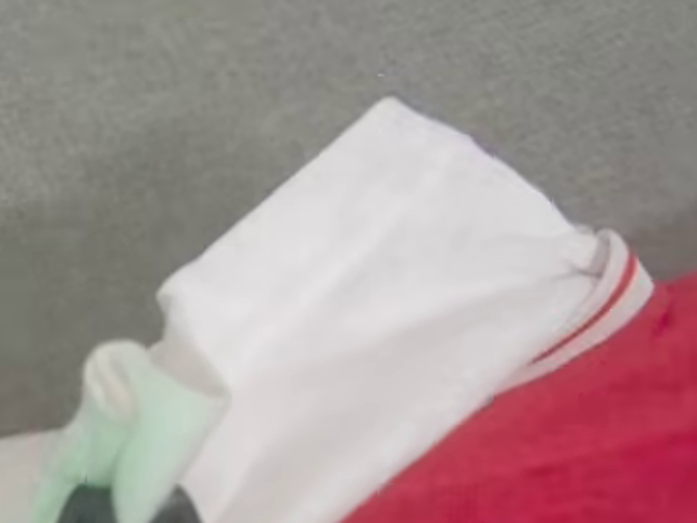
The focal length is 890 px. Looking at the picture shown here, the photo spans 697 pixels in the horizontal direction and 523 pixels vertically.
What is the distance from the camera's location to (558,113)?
301 millimetres

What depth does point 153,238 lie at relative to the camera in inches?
9.14

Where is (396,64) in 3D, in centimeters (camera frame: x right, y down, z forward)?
(1.2, -5.7, 28.1)

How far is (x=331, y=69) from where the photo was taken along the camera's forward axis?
270 mm

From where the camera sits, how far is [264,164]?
252mm

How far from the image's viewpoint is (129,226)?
231 mm

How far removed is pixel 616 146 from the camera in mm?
307

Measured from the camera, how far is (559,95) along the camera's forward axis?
1.000ft

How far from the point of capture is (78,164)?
0.763 ft

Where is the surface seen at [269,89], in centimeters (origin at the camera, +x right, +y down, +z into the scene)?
(-2.3, -4.8, 26.0)

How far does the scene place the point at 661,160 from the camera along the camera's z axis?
313 millimetres
